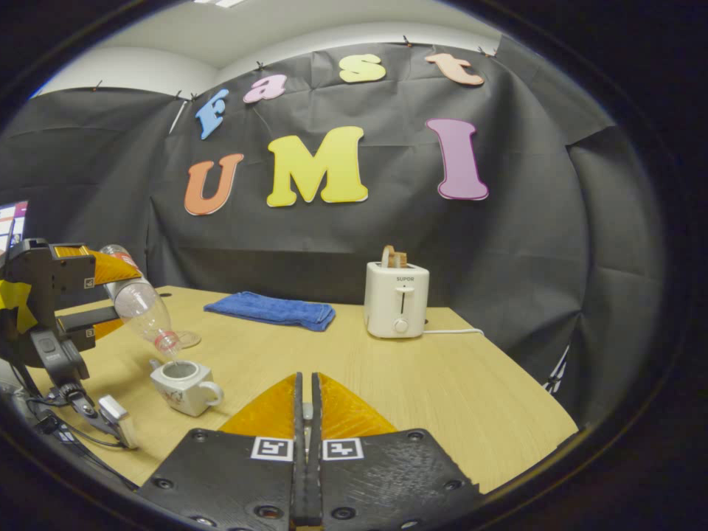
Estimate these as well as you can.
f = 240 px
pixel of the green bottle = No green bottle in view.
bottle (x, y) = <142, 310>
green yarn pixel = No green yarn in view.
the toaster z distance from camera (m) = 0.450
